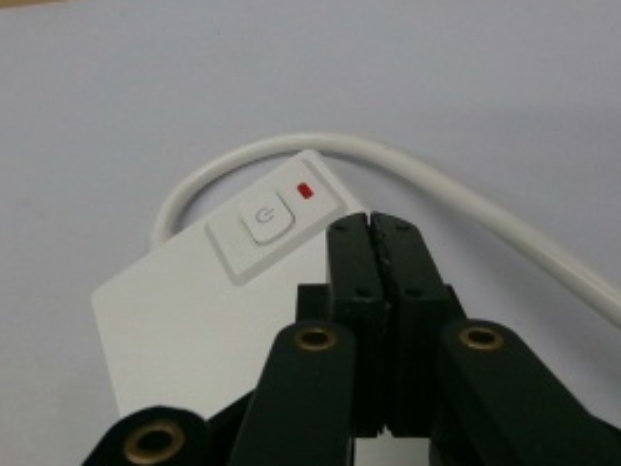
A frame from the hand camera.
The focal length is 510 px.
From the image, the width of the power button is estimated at 1.3 cm.
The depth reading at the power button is 15.0 cm.
